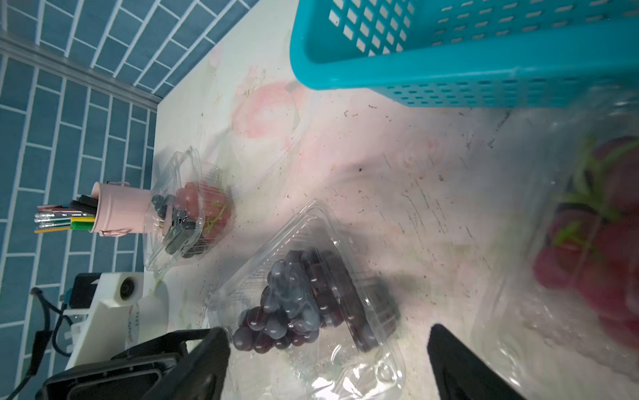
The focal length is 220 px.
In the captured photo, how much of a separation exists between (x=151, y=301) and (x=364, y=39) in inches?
22.07

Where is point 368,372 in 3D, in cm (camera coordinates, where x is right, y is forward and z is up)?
(4.2, 19.8, -13.7)

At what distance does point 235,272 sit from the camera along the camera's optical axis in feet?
1.05

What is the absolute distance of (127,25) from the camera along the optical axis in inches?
17.71

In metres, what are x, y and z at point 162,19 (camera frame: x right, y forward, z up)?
(-0.309, 0.439, 0.339)

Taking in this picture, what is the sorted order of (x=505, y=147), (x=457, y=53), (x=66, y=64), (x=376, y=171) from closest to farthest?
(x=457, y=53)
(x=505, y=147)
(x=376, y=171)
(x=66, y=64)

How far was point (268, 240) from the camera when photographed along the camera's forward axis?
296mm

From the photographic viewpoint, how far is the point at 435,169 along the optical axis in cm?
18.6

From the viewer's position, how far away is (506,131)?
16.1cm

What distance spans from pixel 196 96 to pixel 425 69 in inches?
20.75

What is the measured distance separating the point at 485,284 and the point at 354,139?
6.33 inches

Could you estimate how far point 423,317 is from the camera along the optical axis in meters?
0.18

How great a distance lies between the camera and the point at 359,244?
8.62 inches

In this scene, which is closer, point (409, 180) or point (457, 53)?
point (457, 53)

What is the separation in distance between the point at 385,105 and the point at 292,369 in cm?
27.9

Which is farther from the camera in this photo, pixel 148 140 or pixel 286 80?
pixel 148 140

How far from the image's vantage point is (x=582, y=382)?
12.7cm

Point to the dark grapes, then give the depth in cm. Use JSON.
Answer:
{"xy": [294, 297], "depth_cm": 19.0}
